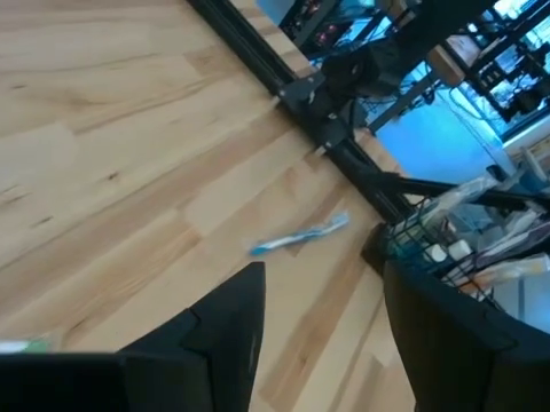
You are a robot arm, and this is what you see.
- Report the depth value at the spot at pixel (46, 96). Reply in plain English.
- From where the picture was taken, the spot at pixel (46, 96) is about 37.1cm away.
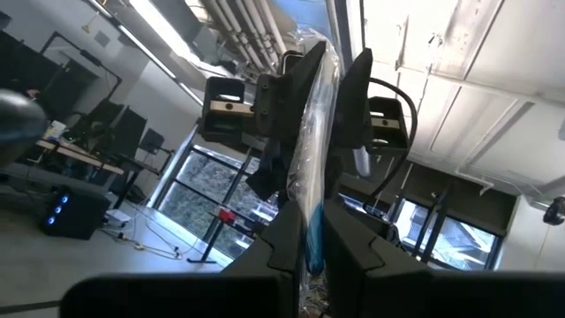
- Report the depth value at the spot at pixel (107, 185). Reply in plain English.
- From where the picture was taken, the spot at pixel (107, 185) is about 345.8cm away.
